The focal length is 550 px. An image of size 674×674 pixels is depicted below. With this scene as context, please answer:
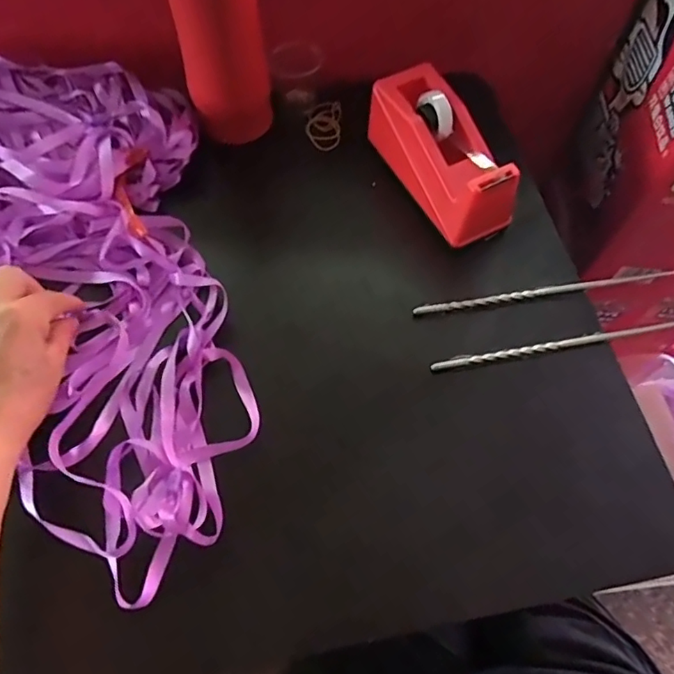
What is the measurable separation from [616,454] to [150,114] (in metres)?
0.470

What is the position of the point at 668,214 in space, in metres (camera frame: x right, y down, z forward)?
(0.319, -0.118, 0.533)

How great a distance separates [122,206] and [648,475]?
0.454 metres

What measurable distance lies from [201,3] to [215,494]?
1.175ft

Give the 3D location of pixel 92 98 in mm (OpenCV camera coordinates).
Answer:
(-220, -215, 499)

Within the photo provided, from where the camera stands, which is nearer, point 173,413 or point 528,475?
point 173,413

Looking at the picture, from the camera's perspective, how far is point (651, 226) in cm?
55.4

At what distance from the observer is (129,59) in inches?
23.56

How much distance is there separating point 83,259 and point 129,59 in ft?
0.920

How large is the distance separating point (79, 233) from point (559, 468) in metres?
0.435

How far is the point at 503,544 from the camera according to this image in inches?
18.60

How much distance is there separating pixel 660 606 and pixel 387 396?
3.029 ft

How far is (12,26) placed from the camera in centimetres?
55.7

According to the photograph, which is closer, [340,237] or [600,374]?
[600,374]

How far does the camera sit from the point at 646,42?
54.2cm

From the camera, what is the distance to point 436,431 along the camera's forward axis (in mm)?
503

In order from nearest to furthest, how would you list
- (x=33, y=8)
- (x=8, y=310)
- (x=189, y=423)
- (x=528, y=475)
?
(x=8, y=310) < (x=189, y=423) < (x=528, y=475) < (x=33, y=8)

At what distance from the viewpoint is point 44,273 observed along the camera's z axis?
44.4cm

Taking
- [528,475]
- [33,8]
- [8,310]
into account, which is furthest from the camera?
[33,8]

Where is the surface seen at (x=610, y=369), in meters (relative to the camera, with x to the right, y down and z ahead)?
(0.210, 0.025, 0.424)

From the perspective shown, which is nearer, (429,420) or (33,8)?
(429,420)

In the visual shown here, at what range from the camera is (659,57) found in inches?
20.47

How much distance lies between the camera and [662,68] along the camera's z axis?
0.513 meters
